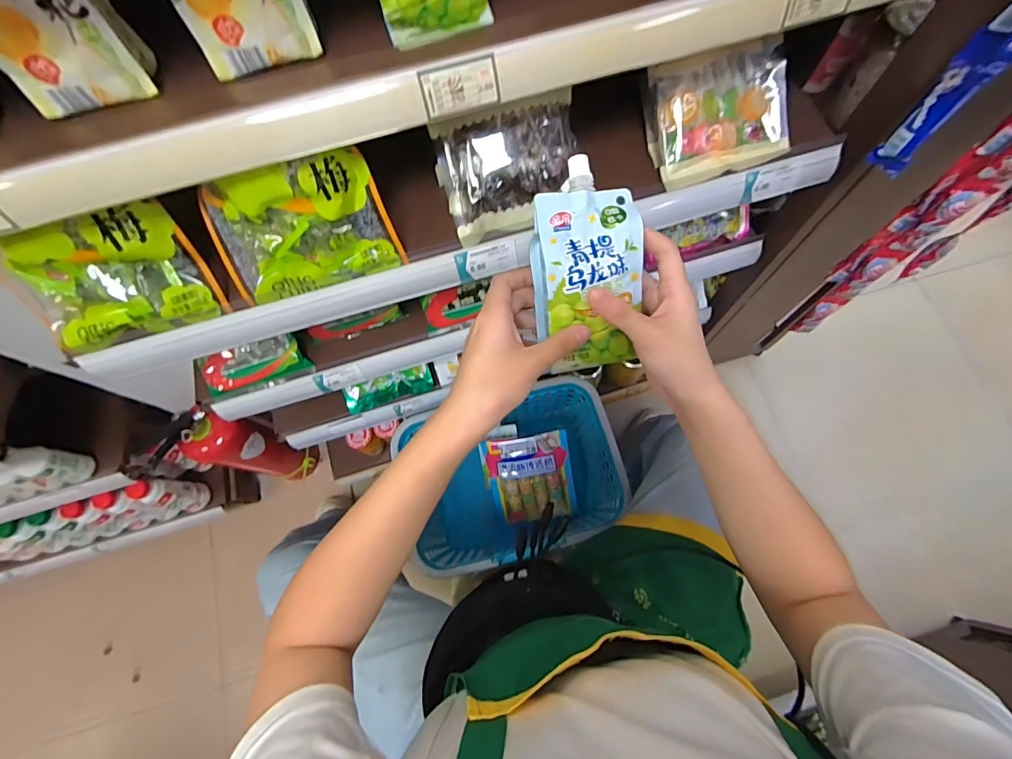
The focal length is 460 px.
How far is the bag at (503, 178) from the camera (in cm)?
48.4
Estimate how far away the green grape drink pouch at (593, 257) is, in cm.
36.7
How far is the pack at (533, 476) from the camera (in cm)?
92.3
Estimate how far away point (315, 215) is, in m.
0.439
